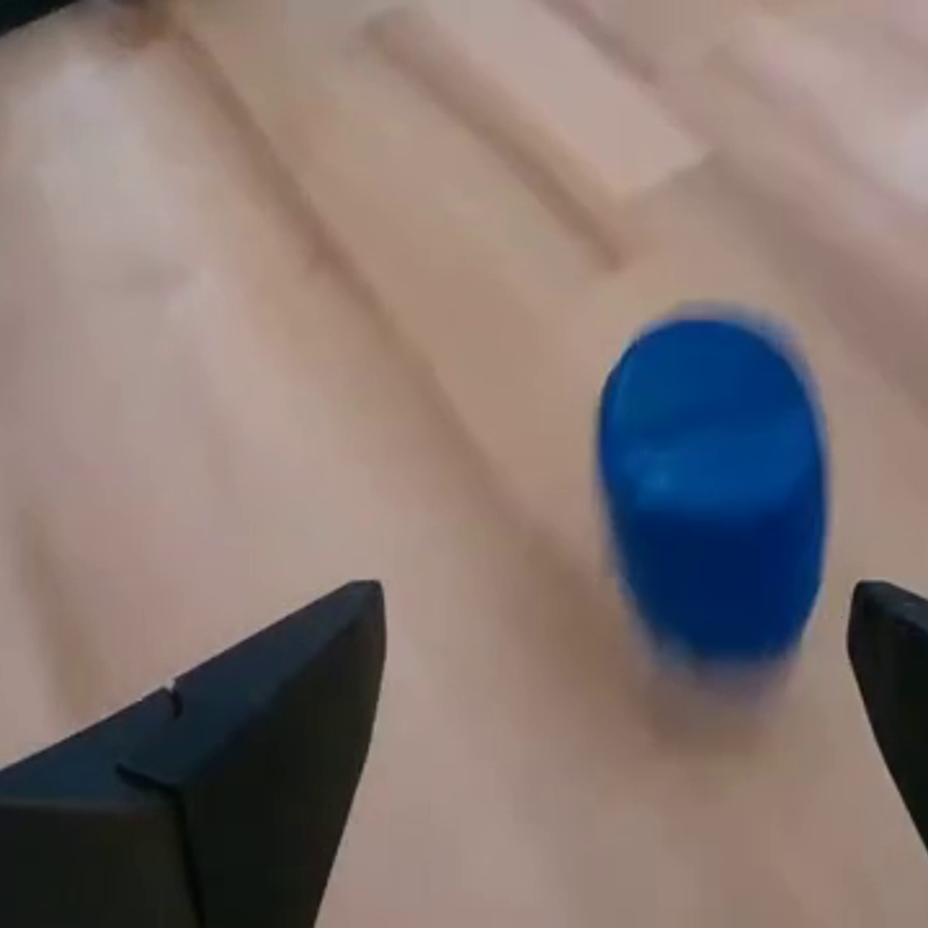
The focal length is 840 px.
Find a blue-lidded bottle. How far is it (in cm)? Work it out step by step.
Pixel: (710, 516)
Edges: (601, 493), (826, 493)
Span in the image = 826 - 601 = 225 px
Actual span ≈ 3.9 cm
Distance = focal length · actual span / span in the image = 840 · 3.9 / 225 = 14.6 cm
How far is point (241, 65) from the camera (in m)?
0.382
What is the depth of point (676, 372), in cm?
15.5
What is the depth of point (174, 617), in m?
0.243
